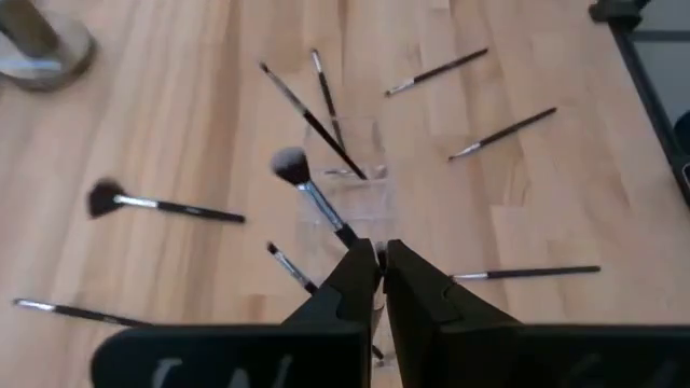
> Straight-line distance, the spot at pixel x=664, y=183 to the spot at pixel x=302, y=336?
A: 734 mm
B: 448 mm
B
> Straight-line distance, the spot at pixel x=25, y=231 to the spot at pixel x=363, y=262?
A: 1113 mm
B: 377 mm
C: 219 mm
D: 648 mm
B
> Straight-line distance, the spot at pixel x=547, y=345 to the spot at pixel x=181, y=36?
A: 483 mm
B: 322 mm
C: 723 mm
A
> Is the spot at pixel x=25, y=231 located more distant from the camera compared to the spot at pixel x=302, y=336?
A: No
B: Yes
B
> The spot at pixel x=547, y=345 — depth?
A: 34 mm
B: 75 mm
A
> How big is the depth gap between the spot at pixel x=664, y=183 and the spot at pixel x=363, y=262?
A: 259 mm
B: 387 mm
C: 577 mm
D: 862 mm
A
